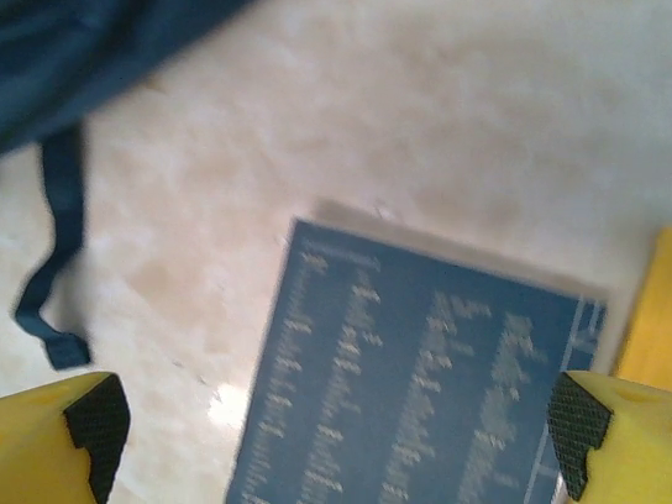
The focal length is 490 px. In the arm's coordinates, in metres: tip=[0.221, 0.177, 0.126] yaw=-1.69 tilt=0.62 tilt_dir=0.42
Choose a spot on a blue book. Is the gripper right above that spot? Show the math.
Blue book: pixel (411, 365)
Where the gripper would land: (432, 318)
Offset right in the image ≈ -0.009 m
Offset up in the image ≈ -0.019 m
Image right, in the arm's axes = (cos(yaw), sin(yaw)) = (cos(-1.69), sin(-1.69)) = (-0.119, -0.993)
Image up, in the arm's axes = (-sin(yaw), cos(yaw)) = (0.993, -0.119)
Move = offset right × image right + offset up × image up = -0.009 × (-0.119, -0.993) + (-0.019) × (0.993, -0.119) = (-0.018, 0.011) m
New position = tip + move = (0.221, 0.177) + (-0.018, 0.011) = (0.203, 0.188) m
Length of the move = √((-0.018)² + 0.011²) = 0.021 m
Lined up (within 0.02 m)? 0.021 ≥ 0.02, so no
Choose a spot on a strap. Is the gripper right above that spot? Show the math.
Strap: pixel (68, 350)
Where the gripper would land: (432, 318)
Offset right in the image ≈ -0.199 m
Offset up in the image ≈ -0.026 m
Image right, in the arm's axes = (cos(yaw), sin(yaw)) = (cos(-1.69), sin(-1.69)) = (-0.119, -0.993)
Image up, in the arm's axes = (-sin(yaw), cos(yaw)) = (0.993, -0.119)
Move = offset right × image right + offset up × image up = -0.199 × (-0.119, -0.993) + (-0.026) × (0.993, -0.119) = (-0.002, 0.201) m
New position = tip + move = (0.221, 0.177) + (-0.002, 0.201) = (0.219, 0.378) m
Length of the move = √((-0.002)² + 0.201²) = 0.201 m
Lined up (within 0.02 m)? 0.201 ≥ 0.02, so no
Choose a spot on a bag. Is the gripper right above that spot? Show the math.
Bag: pixel (66, 4)
Where the gripper would land: (432, 318)
Offset right in the image ≈ -0.143 m
Offset up in the image ≈ 0.133 m
Image right, in the arm's axes = (cos(yaw), sin(yaw)) = (cos(-1.69), sin(-1.69)) = (-0.119, -0.993)
Image up, in the arm's axes = (-sin(yaw), cos(yaw)) = (0.993, -0.119)
Move = offset right × image right + offset up × image up = -0.143 × (-0.119, -0.993) + 0.133 × (0.993, -0.119) = (0.149, 0.126) m
New position = tip + move = (0.221, 0.177) + (0.149, 0.126) = (0.370, 0.303) m
Length of the move = √(0.149² + 0.126²) = 0.195 m
Lined up (within 0.02 m)? 0.195 ≥ 0.02, so no
